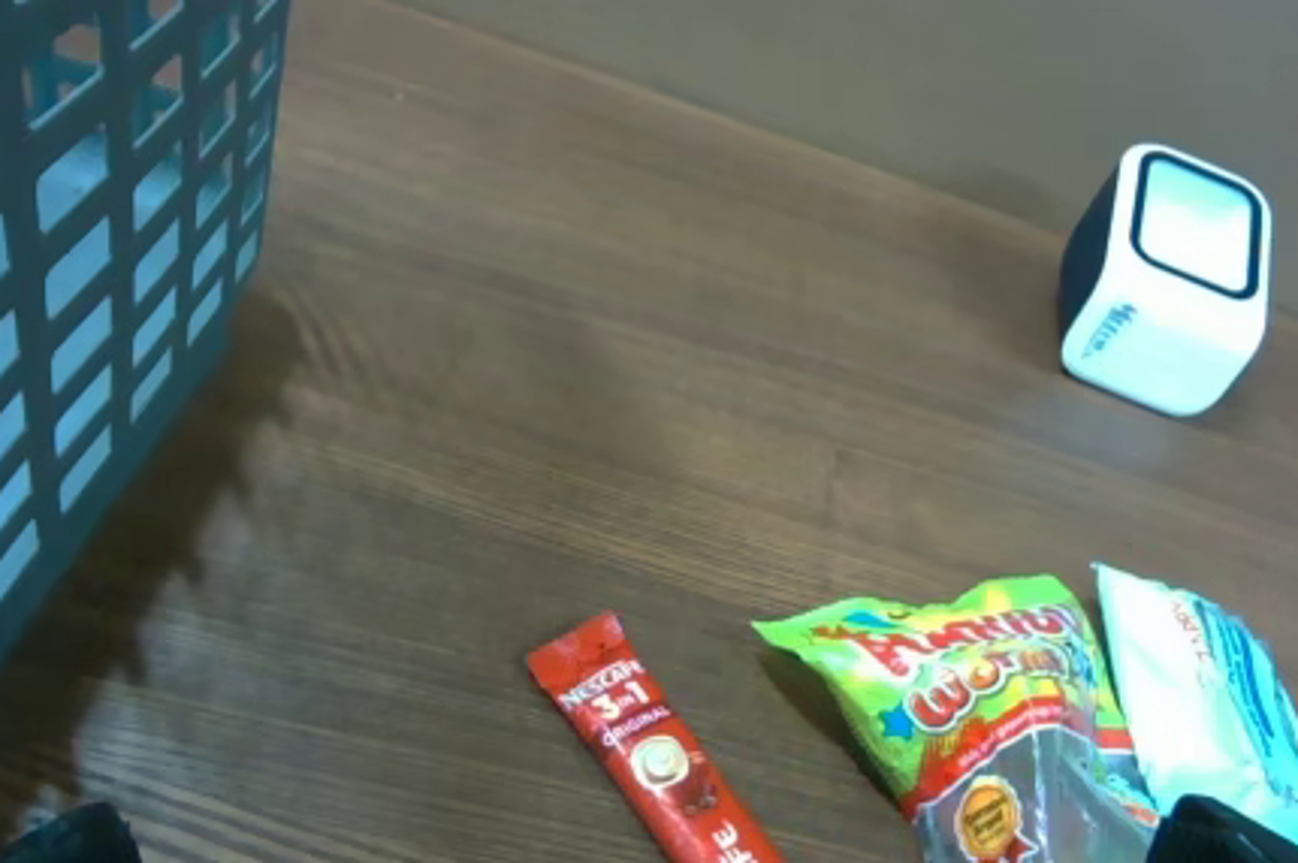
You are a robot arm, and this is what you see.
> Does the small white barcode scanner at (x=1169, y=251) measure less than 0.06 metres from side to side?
no
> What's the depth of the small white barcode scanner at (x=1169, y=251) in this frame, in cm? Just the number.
49.6
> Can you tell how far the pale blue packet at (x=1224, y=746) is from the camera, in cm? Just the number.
33.5
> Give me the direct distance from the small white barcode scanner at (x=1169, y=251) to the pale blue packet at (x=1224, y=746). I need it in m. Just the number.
0.275
